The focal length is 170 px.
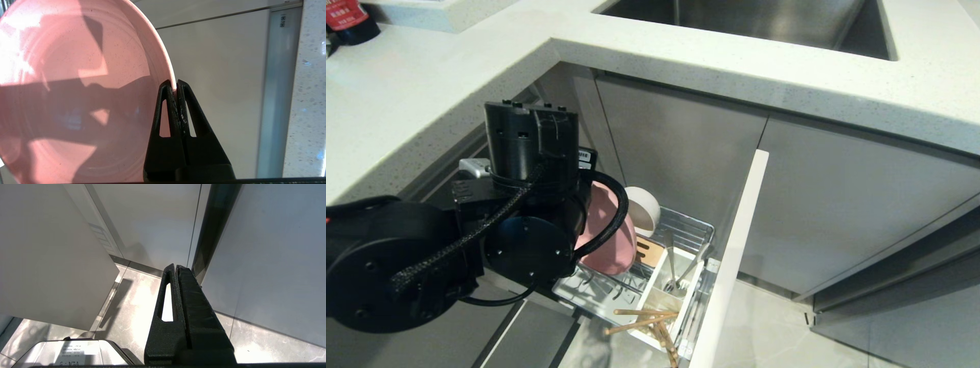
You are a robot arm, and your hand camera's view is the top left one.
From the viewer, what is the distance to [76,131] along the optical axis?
0.703 ft
